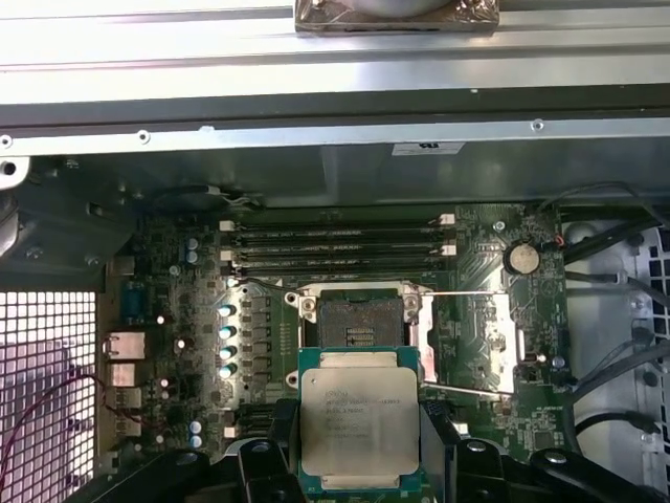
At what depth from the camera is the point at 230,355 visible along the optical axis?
0.916ft

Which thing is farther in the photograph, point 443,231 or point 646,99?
point 443,231

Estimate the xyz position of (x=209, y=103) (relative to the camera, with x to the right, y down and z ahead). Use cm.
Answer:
(-4.3, -5.3, 14.4)

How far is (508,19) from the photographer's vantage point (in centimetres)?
31.9

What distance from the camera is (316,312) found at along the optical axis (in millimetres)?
285

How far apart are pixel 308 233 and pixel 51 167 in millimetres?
157

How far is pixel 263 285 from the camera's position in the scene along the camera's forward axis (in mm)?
289

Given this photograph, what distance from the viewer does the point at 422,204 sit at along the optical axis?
289 mm

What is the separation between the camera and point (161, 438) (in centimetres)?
27.3

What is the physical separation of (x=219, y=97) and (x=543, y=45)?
0.942 feet

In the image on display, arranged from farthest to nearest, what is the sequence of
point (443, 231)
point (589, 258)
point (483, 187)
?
point (589, 258) > point (443, 231) > point (483, 187)

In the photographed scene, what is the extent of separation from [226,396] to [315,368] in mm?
155

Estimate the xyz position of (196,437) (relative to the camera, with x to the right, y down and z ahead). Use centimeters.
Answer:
(-9.0, 12.0, 27.4)

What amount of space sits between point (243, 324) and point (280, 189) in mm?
99

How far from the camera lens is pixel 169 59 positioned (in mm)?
320

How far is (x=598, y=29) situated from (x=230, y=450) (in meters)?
0.385

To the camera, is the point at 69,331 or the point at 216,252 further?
the point at 216,252

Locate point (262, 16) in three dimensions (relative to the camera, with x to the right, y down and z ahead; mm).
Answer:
(-55, -187, 322)

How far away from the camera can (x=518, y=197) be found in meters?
0.283

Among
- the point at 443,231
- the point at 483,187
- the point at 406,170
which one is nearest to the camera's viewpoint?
the point at 406,170

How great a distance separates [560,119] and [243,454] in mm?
147

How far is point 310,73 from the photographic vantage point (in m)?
0.319
